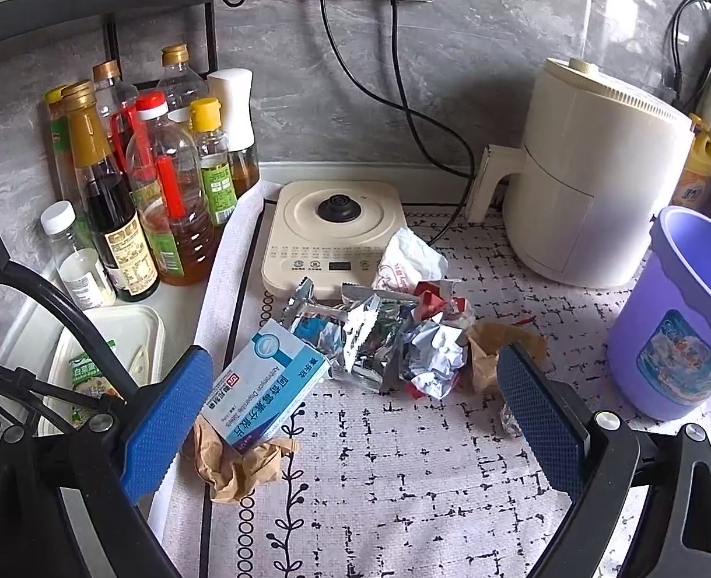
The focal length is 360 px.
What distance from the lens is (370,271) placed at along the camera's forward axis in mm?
383

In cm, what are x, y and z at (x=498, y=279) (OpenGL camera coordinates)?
(17.7, 0.9, -41.9)

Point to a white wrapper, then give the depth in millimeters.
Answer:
[409,262], 369 millimeters

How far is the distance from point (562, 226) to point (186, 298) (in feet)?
1.442

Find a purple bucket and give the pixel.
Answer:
(698, 312)

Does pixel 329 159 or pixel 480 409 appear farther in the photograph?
pixel 329 159

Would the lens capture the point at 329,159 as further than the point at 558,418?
Yes

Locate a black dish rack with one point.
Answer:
(62, 8)

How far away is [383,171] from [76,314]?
0.463 m

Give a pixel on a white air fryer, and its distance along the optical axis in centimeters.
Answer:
(587, 189), 31.6 centimeters

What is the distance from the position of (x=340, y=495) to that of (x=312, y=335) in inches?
5.35

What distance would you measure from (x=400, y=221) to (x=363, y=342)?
0.661ft

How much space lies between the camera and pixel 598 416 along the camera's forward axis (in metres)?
0.070

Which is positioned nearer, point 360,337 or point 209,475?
point 209,475

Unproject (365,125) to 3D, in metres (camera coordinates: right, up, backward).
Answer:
(0.015, 0.232, -0.475)

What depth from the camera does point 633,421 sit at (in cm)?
27.2

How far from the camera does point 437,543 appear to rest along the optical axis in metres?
0.214

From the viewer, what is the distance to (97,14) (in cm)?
13.3

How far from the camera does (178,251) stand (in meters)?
0.356

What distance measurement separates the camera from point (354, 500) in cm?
24.1

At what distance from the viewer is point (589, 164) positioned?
300mm
